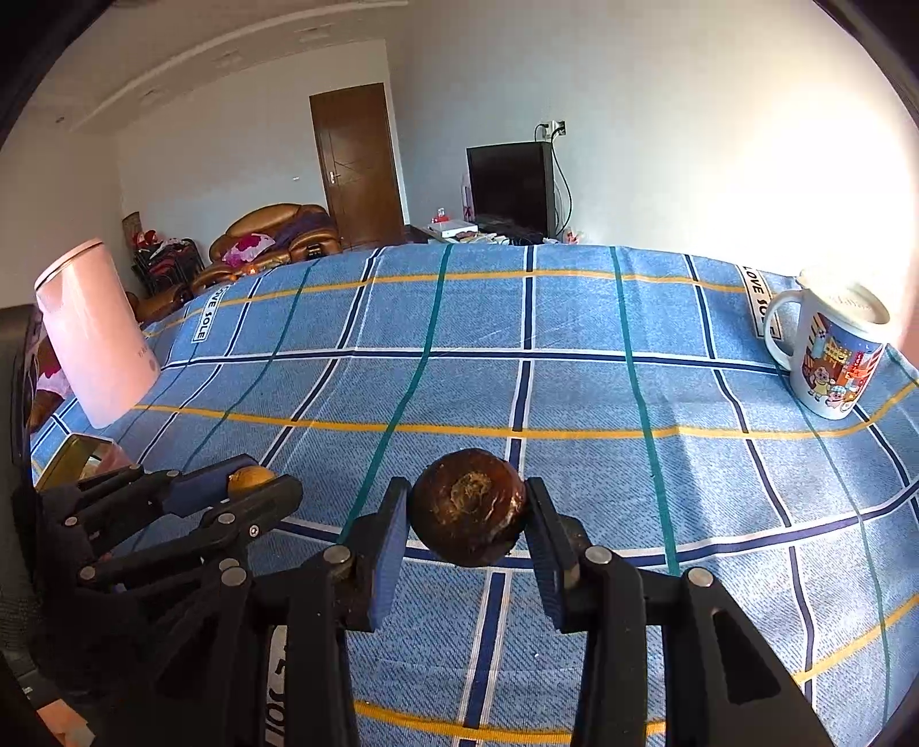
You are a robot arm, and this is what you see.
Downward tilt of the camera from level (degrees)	35 deg
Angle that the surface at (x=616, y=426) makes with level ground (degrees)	0 deg
